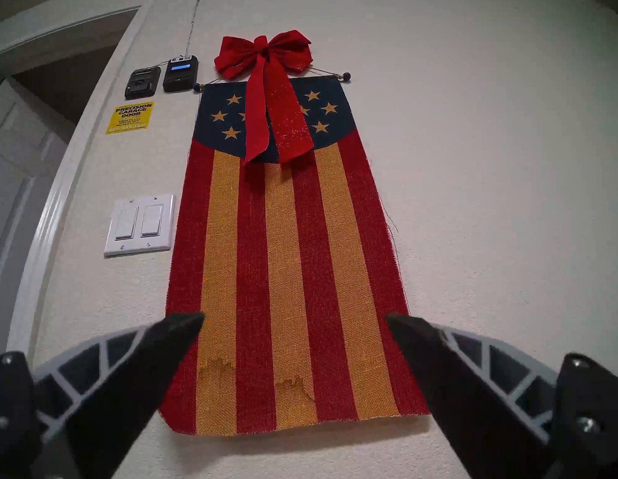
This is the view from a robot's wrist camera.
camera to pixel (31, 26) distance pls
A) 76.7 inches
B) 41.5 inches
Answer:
B
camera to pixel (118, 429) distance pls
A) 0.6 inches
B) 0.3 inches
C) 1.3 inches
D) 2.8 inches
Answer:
D
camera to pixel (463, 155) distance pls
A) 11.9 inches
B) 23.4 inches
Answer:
B
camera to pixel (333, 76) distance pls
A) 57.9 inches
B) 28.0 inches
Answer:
B
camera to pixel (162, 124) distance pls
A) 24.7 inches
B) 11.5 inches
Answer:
A
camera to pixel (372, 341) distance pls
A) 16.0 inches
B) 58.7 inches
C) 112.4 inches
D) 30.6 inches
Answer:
A
